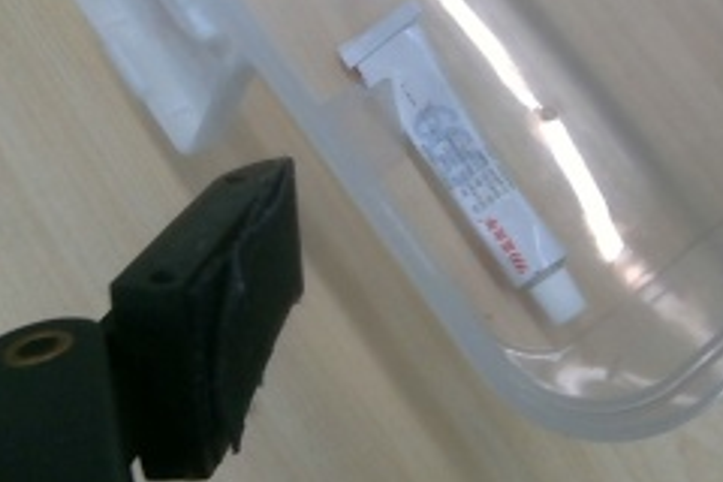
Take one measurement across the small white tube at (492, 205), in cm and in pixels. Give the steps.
Actual span ≈ 12.7 cm
Opposite edges: (376, 27), (567, 320)
Apparent span = sqrt((567 - 376)^2 + (320 - 27)^2) = 350 px
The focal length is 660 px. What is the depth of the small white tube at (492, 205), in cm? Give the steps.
Depth = focal length * actual span / apparent span = 660 * 12.7 / 350 = 23.9 cm
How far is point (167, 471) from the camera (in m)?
0.069
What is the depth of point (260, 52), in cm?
15.5
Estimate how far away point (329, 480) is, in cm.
22.5
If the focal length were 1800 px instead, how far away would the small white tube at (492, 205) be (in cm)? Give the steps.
Depth = focal length * actual span / apparent span = 1800 * 12.7 / 350 = 65.3 cm
